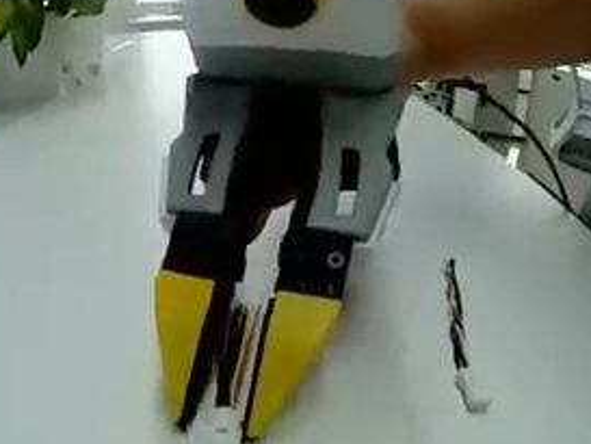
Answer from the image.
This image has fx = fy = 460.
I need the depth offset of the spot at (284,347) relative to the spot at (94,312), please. -4.3 cm
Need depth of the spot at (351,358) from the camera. 17.1 cm
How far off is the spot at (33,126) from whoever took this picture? 43.8 cm
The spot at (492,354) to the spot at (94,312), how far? 17.2 cm
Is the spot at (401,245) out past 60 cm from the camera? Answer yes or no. no
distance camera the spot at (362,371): 16.5 cm
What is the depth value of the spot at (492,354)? 17.7 cm
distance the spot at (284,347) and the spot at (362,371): 4.4 cm
